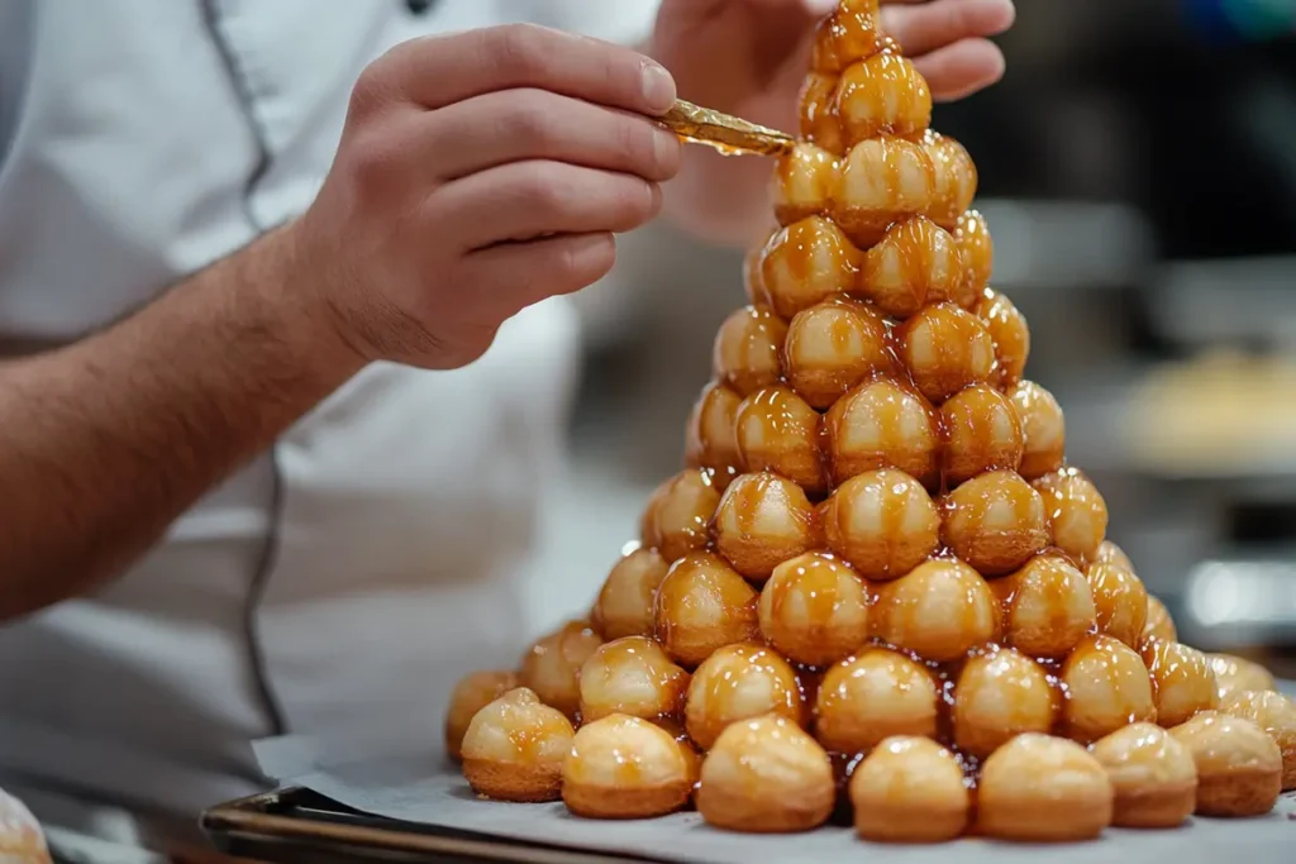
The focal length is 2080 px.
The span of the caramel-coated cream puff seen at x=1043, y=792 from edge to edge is 4.1 cm.
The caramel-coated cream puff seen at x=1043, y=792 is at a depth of 62.3 cm.
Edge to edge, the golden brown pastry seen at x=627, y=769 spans 4.2 cm.
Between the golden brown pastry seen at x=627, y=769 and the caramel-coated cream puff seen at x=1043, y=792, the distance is 13.0 cm.
